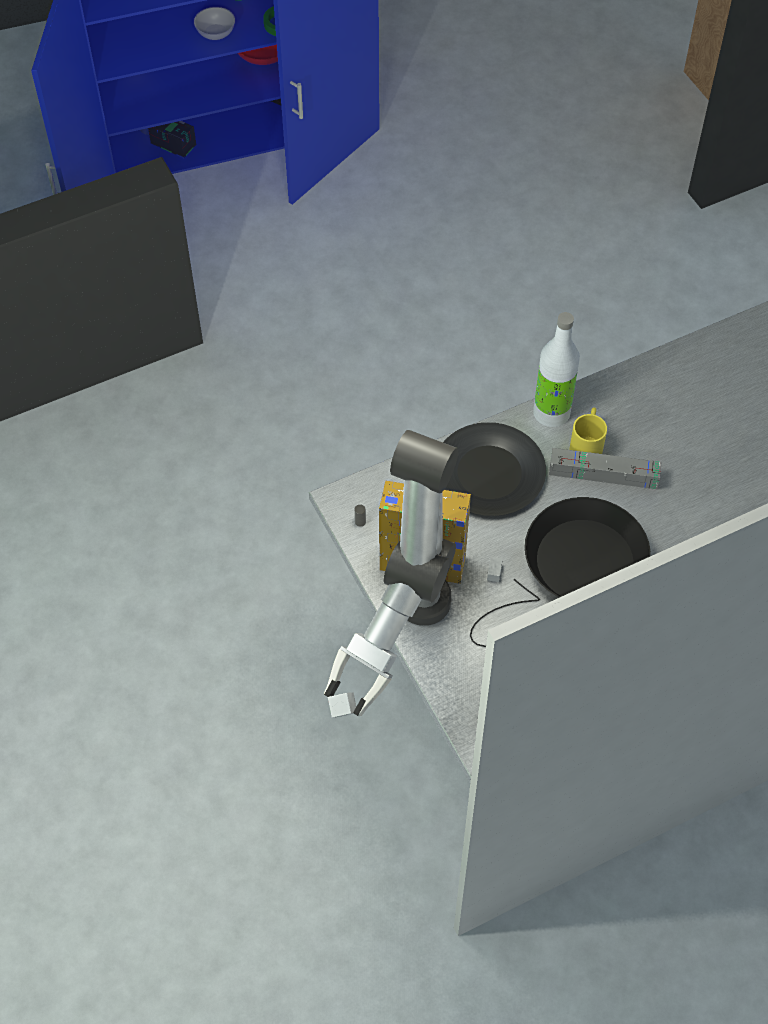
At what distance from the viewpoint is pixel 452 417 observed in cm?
421.7

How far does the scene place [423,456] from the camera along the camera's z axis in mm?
2518

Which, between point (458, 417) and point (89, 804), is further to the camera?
point (458, 417)

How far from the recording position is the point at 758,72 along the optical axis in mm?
4217

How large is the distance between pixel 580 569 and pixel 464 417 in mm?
1253

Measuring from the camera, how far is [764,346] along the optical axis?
332.2 centimetres

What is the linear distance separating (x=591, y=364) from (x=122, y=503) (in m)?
1.320

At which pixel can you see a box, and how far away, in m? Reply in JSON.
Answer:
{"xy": [605, 468], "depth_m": 3.107}

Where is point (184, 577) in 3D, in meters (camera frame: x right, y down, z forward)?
(-0.500, 0.164, 3.957)

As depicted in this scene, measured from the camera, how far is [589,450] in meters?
3.125

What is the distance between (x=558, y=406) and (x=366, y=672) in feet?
3.197

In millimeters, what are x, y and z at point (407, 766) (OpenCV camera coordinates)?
(55, 594, 3685)

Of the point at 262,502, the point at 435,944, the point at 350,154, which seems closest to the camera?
the point at 435,944

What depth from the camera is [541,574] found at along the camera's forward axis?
3.024 metres

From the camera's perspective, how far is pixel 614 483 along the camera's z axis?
3137 mm

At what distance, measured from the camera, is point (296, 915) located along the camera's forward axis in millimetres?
3497

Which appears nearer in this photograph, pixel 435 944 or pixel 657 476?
pixel 657 476

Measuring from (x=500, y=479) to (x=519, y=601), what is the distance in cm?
27.7
